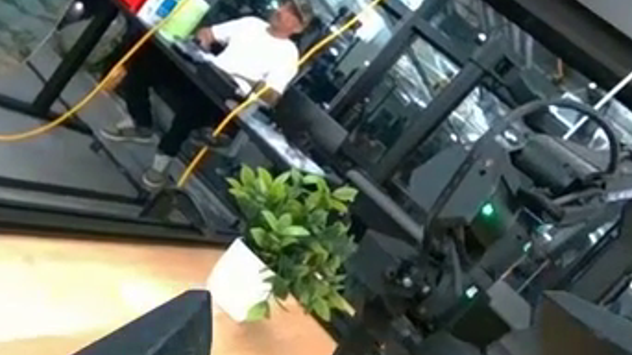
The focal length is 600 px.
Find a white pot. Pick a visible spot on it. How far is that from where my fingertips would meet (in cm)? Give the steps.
Where the fingertips would meet: at (364, 312), depth ~ 11.0 cm
White pot: at (239, 287), depth ~ 61.8 cm
Ahead = object depth - fingertip depth = 61.8 - 11.0 = 50.8 cm
Right of the fingertips ~ -8.2 cm
Down from the fingertips ~ 6.3 cm
Straight-line distance = sqrt(ahead**2 + right**2 + down**2) = sqrt(50.8**2 + (-8.2)**2 + 6.3**2) = 51.8 cm
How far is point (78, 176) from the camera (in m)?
3.083
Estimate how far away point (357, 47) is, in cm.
371.6
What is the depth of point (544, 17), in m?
3.345
